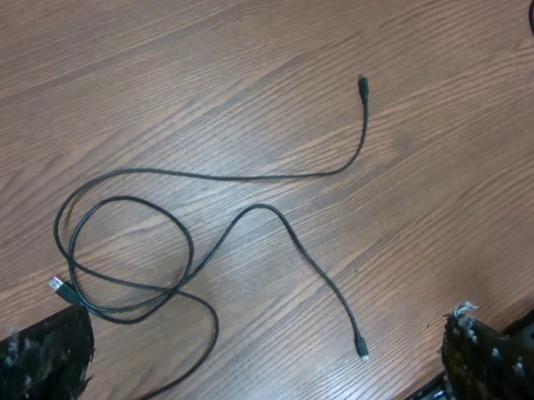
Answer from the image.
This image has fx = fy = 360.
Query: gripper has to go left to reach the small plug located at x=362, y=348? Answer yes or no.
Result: no
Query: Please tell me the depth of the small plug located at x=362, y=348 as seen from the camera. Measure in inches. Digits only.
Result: 18.9
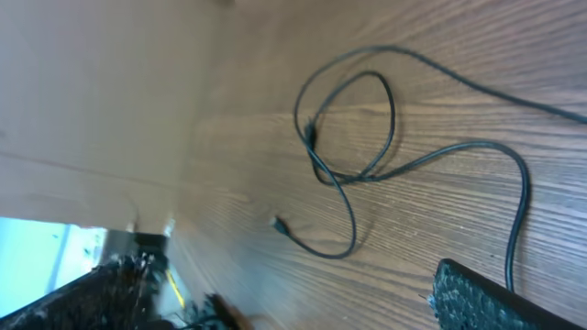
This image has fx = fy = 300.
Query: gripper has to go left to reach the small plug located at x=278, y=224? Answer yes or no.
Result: yes
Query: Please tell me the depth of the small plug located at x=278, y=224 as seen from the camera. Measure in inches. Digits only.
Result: 17.7
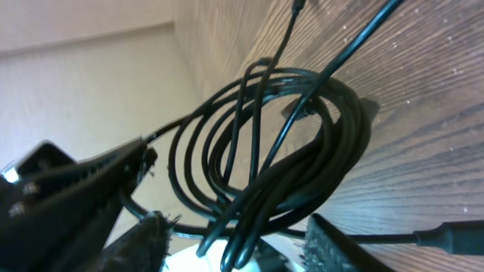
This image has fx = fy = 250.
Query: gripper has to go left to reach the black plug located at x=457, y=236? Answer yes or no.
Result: no
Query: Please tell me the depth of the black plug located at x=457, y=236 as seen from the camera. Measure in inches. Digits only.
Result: 7.1
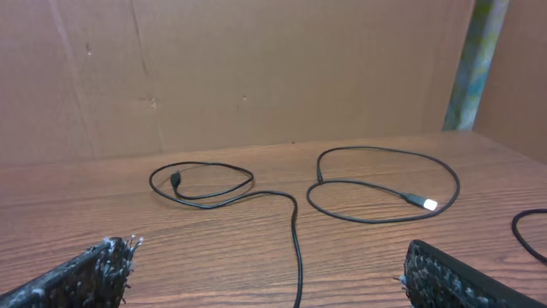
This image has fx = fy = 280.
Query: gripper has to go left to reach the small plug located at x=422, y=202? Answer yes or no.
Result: no
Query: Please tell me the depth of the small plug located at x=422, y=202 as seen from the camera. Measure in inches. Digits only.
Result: 16.1
